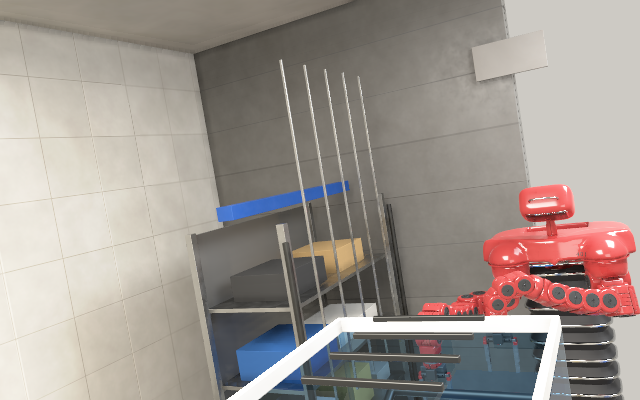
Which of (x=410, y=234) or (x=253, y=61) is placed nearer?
(x=410, y=234)

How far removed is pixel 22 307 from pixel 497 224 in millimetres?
2372

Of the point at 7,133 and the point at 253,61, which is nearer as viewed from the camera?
the point at 7,133

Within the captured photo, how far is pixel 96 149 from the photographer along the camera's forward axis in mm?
2840

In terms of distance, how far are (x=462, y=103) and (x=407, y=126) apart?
32.8 centimetres

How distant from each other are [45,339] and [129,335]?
1.615 ft

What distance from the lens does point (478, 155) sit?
2.82 metres

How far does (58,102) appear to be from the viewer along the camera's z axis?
2.67 meters

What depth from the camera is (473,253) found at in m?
2.90

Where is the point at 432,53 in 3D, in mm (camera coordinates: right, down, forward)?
(614, -800, 2869)

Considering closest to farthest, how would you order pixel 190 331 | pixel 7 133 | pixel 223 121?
1. pixel 7 133
2. pixel 190 331
3. pixel 223 121

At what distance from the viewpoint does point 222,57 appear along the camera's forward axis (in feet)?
11.54

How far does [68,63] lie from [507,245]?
2.34 metres

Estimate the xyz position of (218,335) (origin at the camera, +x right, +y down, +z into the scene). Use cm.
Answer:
(-46.1, 61.5, 238.6)

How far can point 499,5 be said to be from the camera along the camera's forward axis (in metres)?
2.68

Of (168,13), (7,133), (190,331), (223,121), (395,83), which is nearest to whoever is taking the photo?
(7,133)

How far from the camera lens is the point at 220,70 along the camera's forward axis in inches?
139.31

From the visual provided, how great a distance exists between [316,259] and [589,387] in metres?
1.27

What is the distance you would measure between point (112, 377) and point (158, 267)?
0.66 m

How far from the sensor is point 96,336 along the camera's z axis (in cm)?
270.4

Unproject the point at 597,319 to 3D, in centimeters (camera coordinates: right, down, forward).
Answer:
(112.4, 48.4, 212.8)

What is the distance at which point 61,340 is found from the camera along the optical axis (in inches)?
99.79

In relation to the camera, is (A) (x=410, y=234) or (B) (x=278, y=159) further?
(B) (x=278, y=159)
